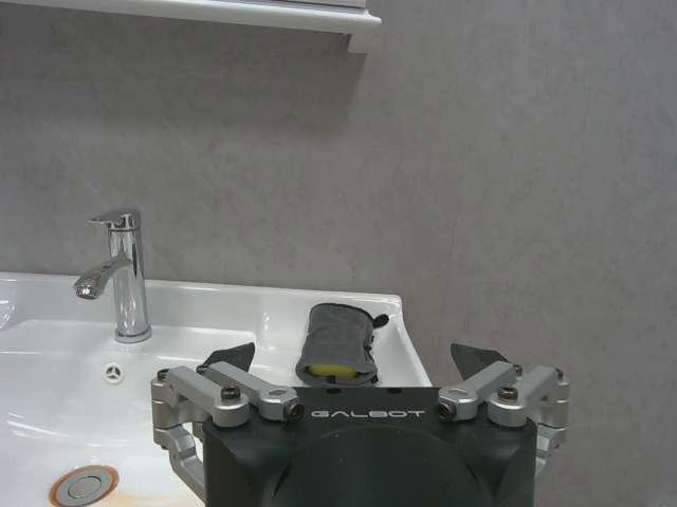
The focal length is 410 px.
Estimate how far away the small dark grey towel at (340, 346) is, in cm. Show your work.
Real span ≈ 8.7 cm
Edge pixels: (306, 341), (370, 352)
Span in the image = √((370 − 306)² + (352 − 341)²) = 65 px
Distance = focal length × real span ÷ span in the image = 410 × 8.7 ÷ 65 = 54.9 cm
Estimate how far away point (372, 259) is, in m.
0.67
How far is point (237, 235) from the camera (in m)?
0.65
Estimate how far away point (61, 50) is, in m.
0.58
